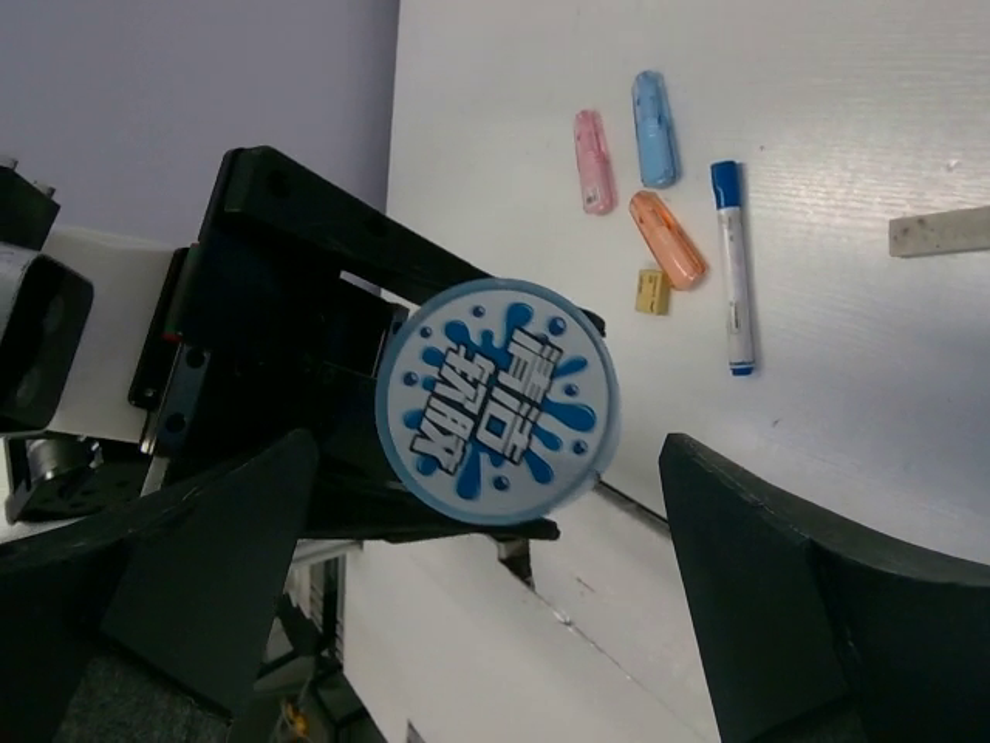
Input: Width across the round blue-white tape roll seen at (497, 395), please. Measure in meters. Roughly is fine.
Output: 0.06 m
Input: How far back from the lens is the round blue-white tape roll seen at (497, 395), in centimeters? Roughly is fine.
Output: 16 cm
